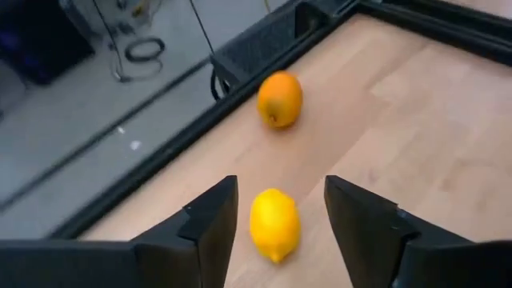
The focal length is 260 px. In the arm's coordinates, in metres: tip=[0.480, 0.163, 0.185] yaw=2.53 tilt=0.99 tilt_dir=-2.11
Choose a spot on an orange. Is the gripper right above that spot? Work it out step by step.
Orange: at (280, 99)
Going straight down, the gripper lands at: (290, 273)
Error right in the image ≈ 0.002 m
Error up in the image ≈ 0.183 m
Image right, in the arm's axes = (cos(yaw), sin(yaw)) = (cos(2.53), sin(2.53)) = (-0.819, 0.574)
Image up, in the arm's axes = (-sin(yaw), cos(yaw)) = (-0.574, -0.819)
Move = error right · image right + error up · image up = 0.002 · (-0.819, 0.574) + 0.183 · (-0.574, -0.819) = (-0.107, -0.149) m
Target = tip + move = (0.480, 0.163) + (-0.107, -0.149) = (0.373, 0.014) m
Length of the move = √((-0.107)² + (-0.149)²) = 0.183 m
Lined up (within 0.02 m)? 0.183 ≥ 0.02, so no
